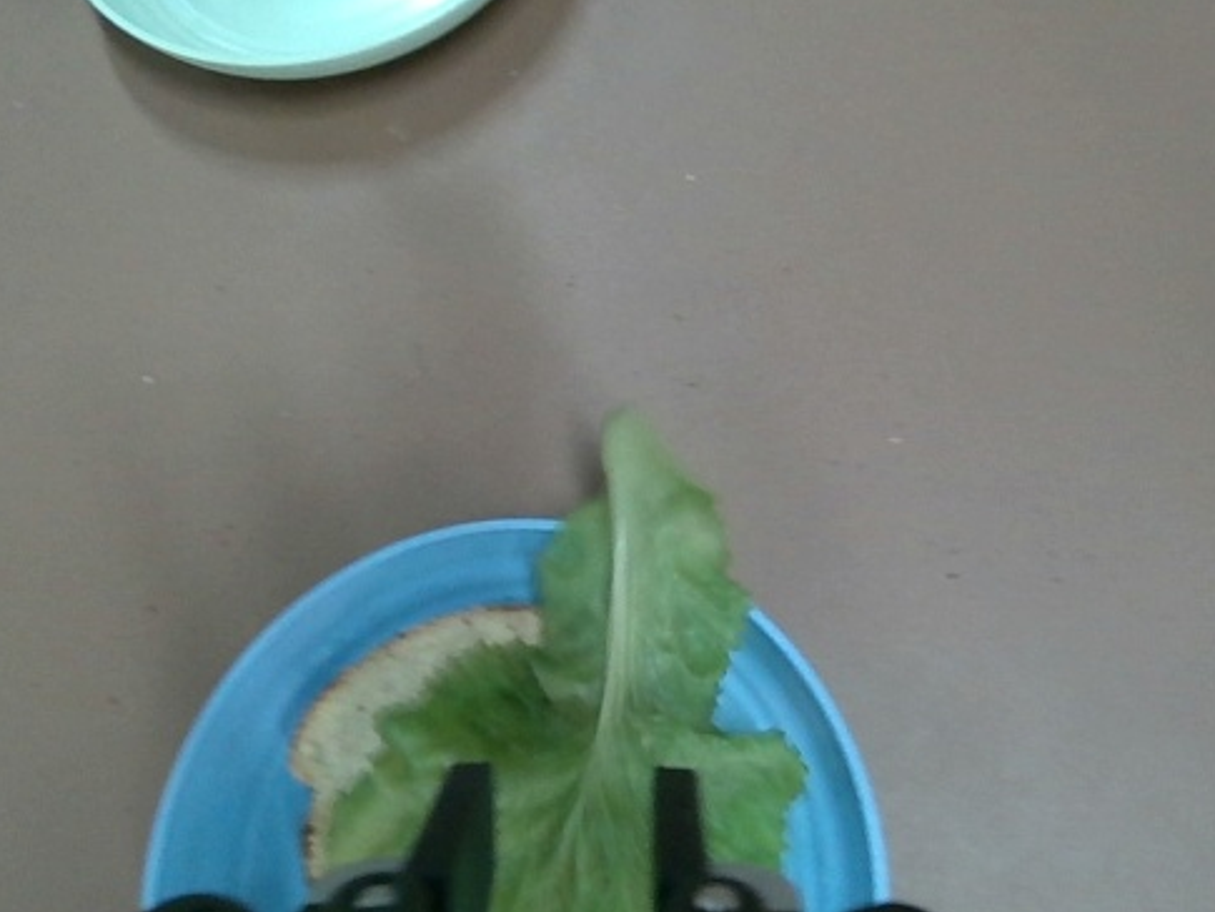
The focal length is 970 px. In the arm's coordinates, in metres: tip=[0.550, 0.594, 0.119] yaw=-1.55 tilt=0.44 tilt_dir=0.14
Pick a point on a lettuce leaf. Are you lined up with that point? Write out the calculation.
Lettuce leaf: pixel (607, 722)
Where the gripper would land: (614, 816)
Error right in the picture ≈ -0.003 m
Error up in the picture ≈ 0.024 m
Picture right, in the arm's axes = (cos(yaw), sin(yaw)) = (cos(-1.55), sin(-1.55)) = (0.021, -1.000)
Picture up, in the arm's axes = (-sin(yaw), cos(yaw)) = (1.000, 0.021)
Move = error right × picture right + error up × picture up = -0.003 × (0.021, -1.000) + 0.024 × (1.000, 0.021) = (0.024, 0.004) m
Goal = tip + move = (0.550, 0.594) + (0.024, 0.004) = (0.574, 0.598) m
Distance to move = √(0.024² + 0.004²) = 0.024 m
Lined up (within 0.02 m)? 0.024 ≥ 0.02, so no
